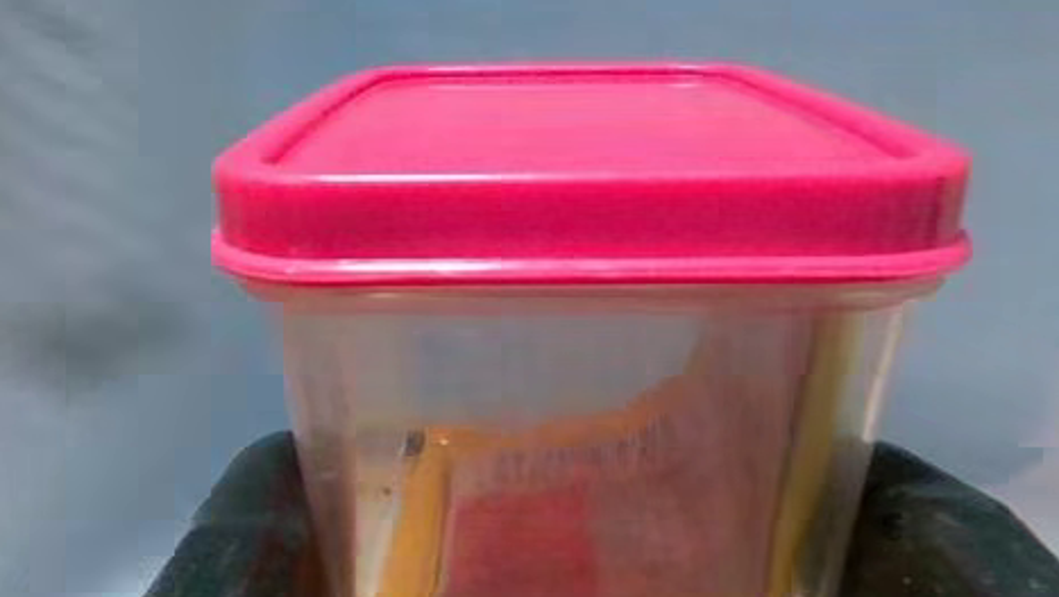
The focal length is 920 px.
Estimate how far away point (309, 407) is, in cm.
7.3
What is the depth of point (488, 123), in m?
0.089
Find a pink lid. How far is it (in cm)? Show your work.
Position in the image: (592, 164)
Edges: (213, 179), (968, 172)
Size in pixels = √((968 − 213)² + (179 − 172)²) = 755 px
True size ≈ 5.6 cm
Distance = focal length × true size ÷ size in pixels = 920 × 5.6 ÷ 755 = 6.8 cm
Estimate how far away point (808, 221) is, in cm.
6.4
